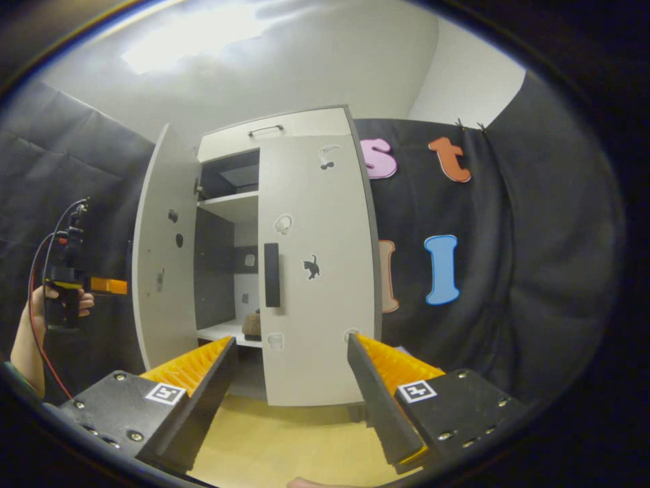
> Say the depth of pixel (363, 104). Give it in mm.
Roughly 1856 mm.
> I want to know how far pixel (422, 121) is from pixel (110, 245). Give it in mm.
Roughly 1571 mm.
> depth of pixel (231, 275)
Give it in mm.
Roughly 774 mm.
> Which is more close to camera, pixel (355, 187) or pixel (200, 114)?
Pixel (355, 187).
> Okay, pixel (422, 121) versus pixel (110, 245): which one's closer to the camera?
Pixel (110, 245).
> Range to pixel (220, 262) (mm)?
Roughly 704 mm.
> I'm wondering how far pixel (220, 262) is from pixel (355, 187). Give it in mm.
Roughly 543 mm.
